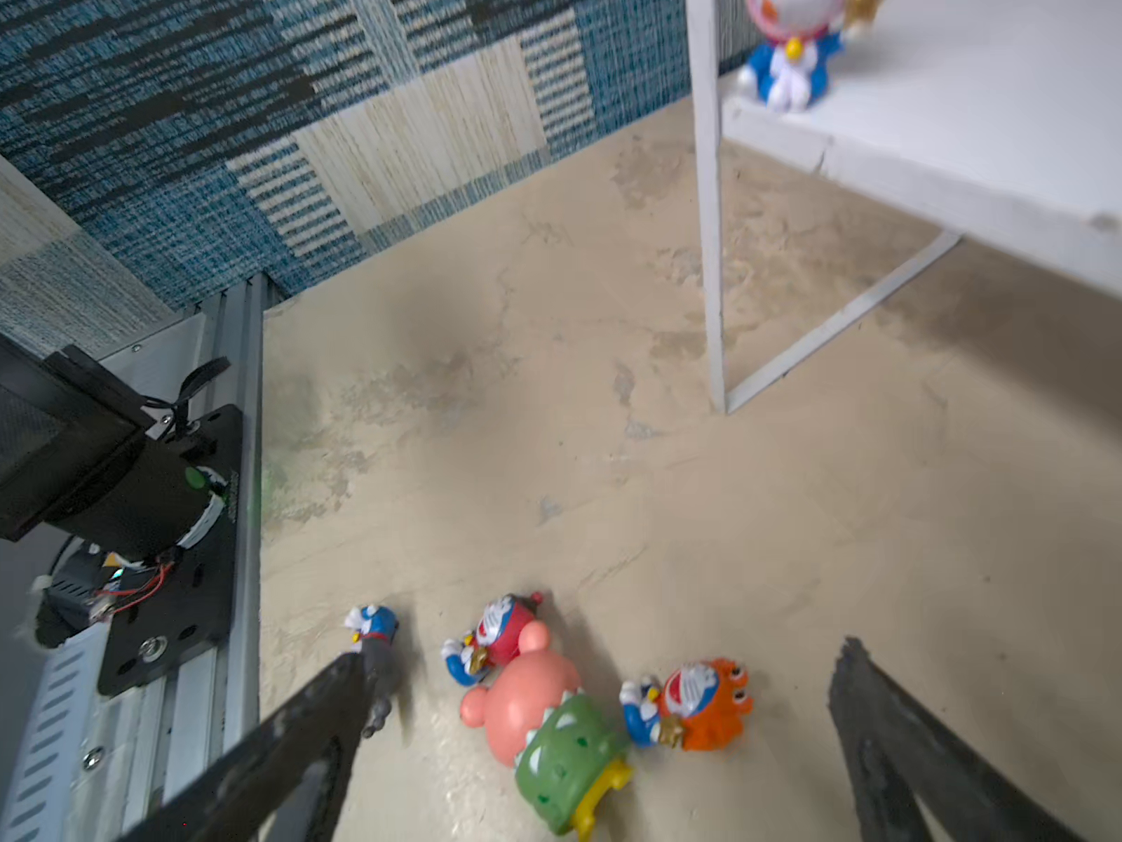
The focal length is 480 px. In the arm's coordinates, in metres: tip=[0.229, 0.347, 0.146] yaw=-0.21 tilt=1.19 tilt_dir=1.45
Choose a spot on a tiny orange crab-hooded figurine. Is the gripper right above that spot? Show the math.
Tiny orange crab-hooded figurine: pixel (690, 711)
Going straight down, the gripper lands at: (667, 770)
Gap right in the picture ≈ 0.012 m
Gap up in the picture ≈ 0.014 m
Picture right, in the arm's axes = (cos(yaw), sin(yaw)) = (cos(-0.21), sin(-0.21)) = (0.978, -0.208)
Picture up, in the arm's axes = (-sin(yaw), cos(yaw)) = (0.208, 0.978)
Move = gap right × picture right + gap up × picture up = 0.012 × (0.978, -0.208) + 0.014 × (0.208, 0.978) = (0.015, 0.011) m
Goal = tip + move = (0.229, 0.347) + (0.015, 0.011) = (0.244, 0.358) m
Distance to move = √(0.015² + 0.011²) = 0.019 m
Lined up (within 0.02 m)? 0.019 < 0.02, so yes
